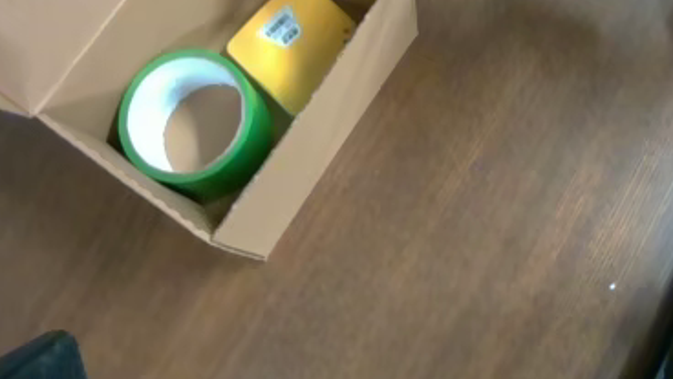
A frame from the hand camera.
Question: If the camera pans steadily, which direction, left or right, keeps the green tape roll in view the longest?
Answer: left

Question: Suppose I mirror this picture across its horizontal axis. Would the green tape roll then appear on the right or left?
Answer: left

